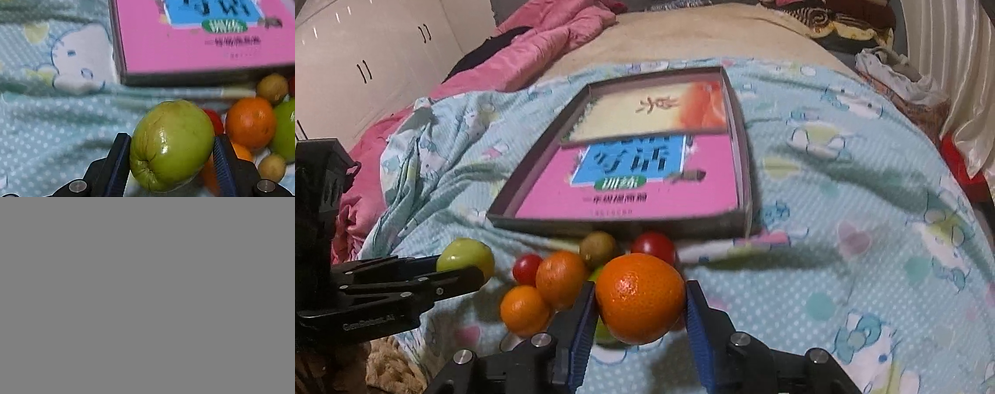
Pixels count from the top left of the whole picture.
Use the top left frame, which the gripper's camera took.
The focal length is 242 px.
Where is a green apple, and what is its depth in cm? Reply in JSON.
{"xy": [172, 145], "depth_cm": 10.0}
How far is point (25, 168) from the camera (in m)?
0.119
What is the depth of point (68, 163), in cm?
12.9
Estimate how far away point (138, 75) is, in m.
0.153
